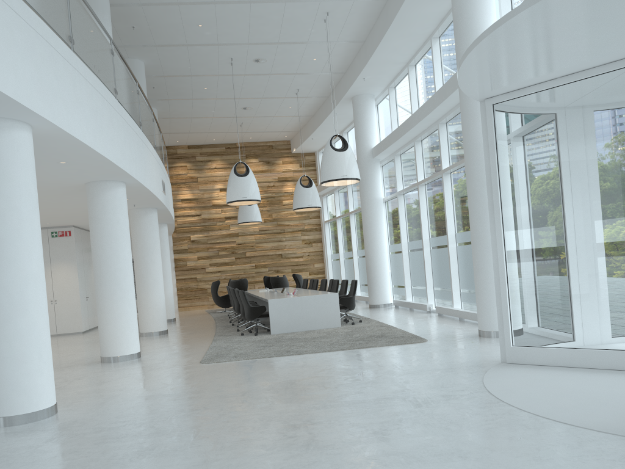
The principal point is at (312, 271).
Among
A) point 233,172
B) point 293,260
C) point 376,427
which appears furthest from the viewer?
point 293,260

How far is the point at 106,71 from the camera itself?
814 centimetres

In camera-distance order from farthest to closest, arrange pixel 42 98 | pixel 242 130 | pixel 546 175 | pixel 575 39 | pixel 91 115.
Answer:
1. pixel 242 130
2. pixel 91 115
3. pixel 546 175
4. pixel 42 98
5. pixel 575 39

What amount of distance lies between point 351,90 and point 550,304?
34.9ft

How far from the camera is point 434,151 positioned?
1256 centimetres

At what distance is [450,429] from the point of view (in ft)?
13.7

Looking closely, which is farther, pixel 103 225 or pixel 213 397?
pixel 103 225

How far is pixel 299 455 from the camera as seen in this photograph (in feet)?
12.7

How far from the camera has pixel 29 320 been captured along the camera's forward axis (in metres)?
5.54

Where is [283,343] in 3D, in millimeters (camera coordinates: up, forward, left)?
(-1280, 9699, 520)

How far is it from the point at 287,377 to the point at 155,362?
314cm

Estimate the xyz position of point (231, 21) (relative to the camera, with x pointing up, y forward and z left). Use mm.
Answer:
(5345, 11534, 1723)

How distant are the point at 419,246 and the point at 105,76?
8.68 metres

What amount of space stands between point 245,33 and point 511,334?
9.27 m

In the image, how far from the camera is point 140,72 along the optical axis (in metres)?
13.1

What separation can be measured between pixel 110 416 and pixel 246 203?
8.81 m

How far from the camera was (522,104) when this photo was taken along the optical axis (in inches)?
240

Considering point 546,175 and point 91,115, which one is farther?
point 91,115

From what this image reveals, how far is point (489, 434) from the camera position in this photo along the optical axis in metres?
3.97

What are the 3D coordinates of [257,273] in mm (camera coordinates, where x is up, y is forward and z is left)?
(-52, 22433, 2264)

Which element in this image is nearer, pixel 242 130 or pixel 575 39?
pixel 575 39

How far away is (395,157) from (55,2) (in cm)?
1011

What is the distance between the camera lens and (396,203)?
15.5 m
